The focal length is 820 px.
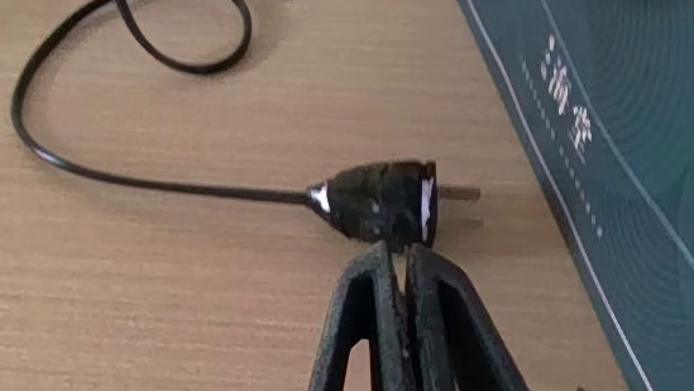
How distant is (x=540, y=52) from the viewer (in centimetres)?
29.4

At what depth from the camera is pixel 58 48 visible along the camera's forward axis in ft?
1.152

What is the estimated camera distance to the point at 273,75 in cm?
34.5

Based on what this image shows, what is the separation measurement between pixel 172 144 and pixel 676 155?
183mm

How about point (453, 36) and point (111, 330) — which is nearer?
point (111, 330)

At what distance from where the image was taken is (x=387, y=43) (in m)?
0.360

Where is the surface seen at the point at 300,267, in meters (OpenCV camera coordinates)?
(-0.016, 0.025, 0.279)

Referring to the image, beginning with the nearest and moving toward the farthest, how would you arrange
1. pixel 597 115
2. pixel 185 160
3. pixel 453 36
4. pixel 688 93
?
pixel 688 93
pixel 597 115
pixel 185 160
pixel 453 36

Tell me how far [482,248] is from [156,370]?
0.121m

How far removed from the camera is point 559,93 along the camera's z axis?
28.0cm

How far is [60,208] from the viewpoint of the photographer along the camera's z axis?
0.961 feet

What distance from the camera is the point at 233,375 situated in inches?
9.81

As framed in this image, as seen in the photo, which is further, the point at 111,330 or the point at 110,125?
the point at 110,125

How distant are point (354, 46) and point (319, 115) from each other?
0.044 meters

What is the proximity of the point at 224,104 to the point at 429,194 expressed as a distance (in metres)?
0.103

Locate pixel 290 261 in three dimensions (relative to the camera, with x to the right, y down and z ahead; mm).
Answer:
(-20, 23, 280)

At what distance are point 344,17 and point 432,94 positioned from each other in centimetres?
5.9

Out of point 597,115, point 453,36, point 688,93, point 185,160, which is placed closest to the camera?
point 688,93

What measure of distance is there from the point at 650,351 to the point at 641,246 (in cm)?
3.1

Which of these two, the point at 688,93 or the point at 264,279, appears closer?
the point at 688,93

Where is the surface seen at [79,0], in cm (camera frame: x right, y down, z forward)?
(-11.9, -8.6, 37.3)

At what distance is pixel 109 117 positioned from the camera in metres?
0.326

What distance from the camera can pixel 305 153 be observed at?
31.7cm
